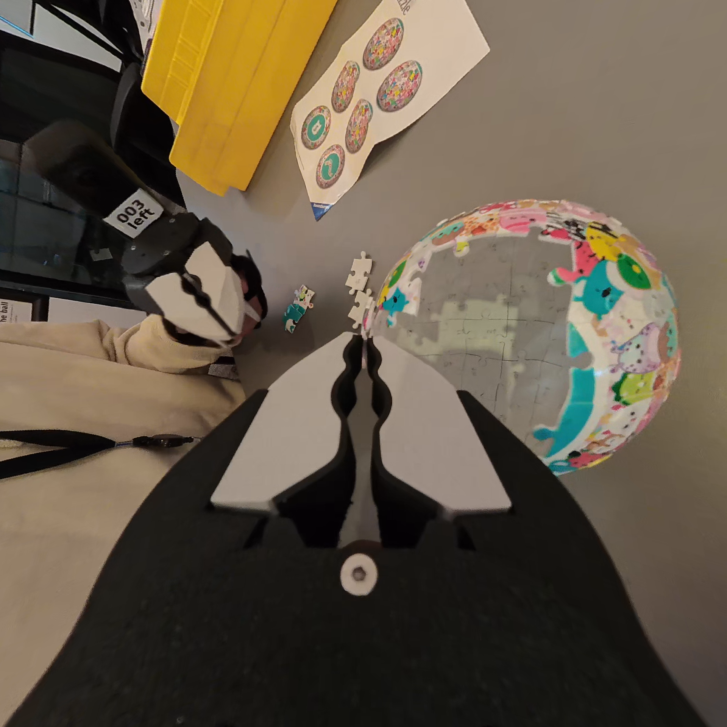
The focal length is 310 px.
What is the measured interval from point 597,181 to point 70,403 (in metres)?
0.51

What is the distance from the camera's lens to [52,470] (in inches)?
11.24

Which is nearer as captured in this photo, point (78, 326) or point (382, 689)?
point (382, 689)

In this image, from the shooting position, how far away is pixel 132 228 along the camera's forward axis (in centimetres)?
26.3

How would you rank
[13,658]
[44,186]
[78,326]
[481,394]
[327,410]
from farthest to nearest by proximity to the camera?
[44,186], [78,326], [13,658], [481,394], [327,410]

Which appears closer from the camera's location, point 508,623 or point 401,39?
point 508,623

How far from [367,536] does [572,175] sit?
1.066 ft

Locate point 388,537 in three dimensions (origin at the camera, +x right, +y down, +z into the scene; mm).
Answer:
(22, 153, 268)

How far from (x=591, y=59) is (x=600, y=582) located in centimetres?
28.6

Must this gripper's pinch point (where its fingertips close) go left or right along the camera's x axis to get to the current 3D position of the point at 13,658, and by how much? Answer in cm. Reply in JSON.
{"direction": "left", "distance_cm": 23.6}

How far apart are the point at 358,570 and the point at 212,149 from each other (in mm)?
490

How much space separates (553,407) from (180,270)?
0.29 meters

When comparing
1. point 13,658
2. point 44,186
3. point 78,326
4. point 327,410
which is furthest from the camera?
point 44,186

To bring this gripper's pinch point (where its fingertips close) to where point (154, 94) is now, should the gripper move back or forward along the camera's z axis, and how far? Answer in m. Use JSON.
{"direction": "forward", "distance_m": 0.319}

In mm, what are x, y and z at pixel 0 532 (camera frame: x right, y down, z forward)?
(-283, 132, 238)

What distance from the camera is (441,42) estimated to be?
10.17 inches

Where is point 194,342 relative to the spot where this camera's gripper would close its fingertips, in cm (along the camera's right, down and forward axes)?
(-16.1, -0.9, 14.9)

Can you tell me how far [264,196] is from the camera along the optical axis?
422 millimetres

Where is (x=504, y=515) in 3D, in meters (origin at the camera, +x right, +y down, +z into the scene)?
(0.029, 0.031, 0.062)

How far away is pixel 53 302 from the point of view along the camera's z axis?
2167mm

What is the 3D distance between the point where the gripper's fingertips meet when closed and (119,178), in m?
0.24

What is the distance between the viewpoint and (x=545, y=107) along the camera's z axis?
0.21 meters

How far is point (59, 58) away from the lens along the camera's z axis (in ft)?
3.30

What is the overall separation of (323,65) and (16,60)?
1303 mm

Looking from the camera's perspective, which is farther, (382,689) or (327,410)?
(327,410)

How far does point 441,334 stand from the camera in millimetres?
112

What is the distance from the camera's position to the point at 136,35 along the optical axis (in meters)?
1.18
